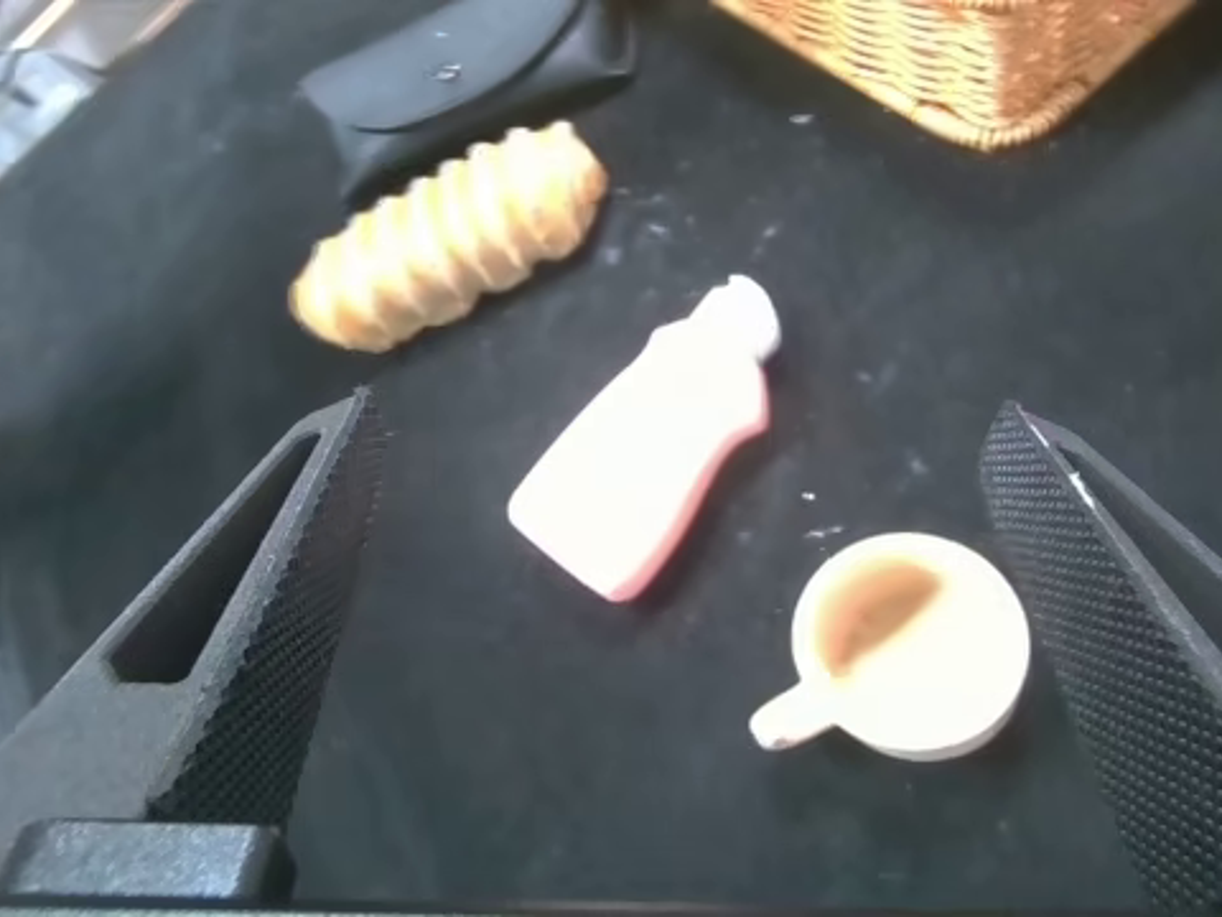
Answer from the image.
If this photo were rotated 90 degrees clockwise, would the cup at column 912, row 622 be above or below the bottle at column 607, row 497?

Below

If the bottle at column 607, row 497 slid into the cup at column 912, row 622, which way would the cup at column 912, row 622 get knocked from the camera's view, right or left?

Right

